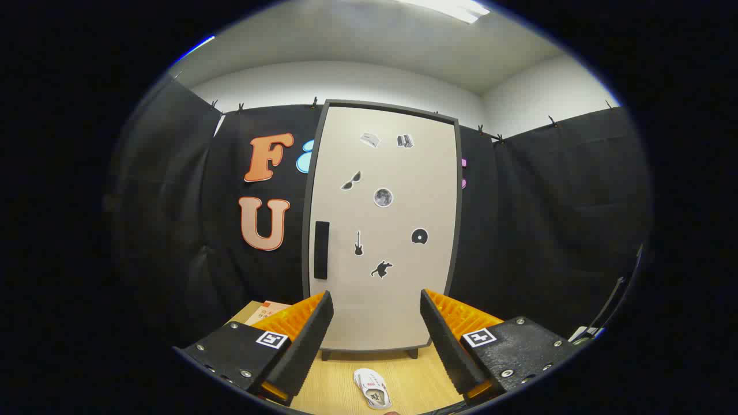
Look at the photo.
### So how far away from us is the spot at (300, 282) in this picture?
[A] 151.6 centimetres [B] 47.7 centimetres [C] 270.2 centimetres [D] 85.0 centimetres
D

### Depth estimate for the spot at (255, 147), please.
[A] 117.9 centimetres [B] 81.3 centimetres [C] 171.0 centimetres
B

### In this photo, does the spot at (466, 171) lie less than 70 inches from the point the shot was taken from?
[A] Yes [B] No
A

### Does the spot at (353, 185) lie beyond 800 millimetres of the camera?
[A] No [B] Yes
A

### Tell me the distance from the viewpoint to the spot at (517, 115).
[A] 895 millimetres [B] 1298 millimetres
A

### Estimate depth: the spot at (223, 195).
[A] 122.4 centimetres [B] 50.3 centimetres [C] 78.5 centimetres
C

